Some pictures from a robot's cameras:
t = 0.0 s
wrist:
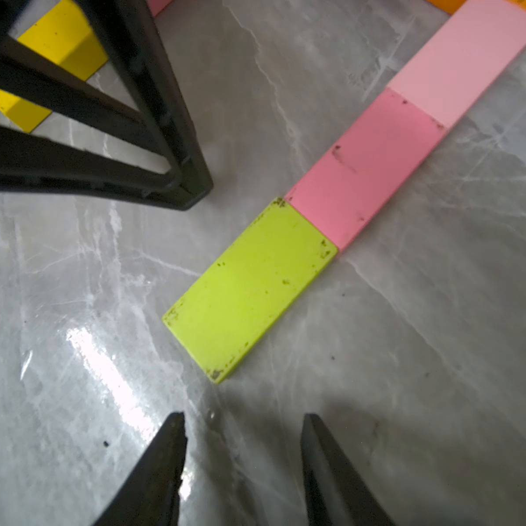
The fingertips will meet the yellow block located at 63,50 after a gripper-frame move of 3.4 inches to the left, 4.3 inches up and 4.1 inches forward.
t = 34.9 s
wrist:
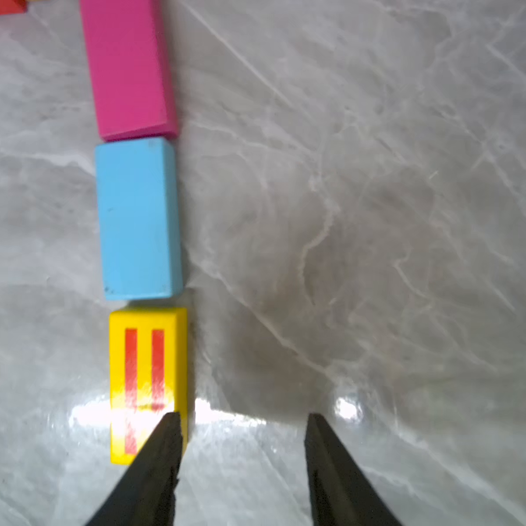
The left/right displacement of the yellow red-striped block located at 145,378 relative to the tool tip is 1.6 inches to the left.
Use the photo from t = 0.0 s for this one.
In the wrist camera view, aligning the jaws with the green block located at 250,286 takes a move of 0.1 inches to the right and 1.3 inches up.
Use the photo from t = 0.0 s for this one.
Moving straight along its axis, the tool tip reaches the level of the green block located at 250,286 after 1.1 inches.
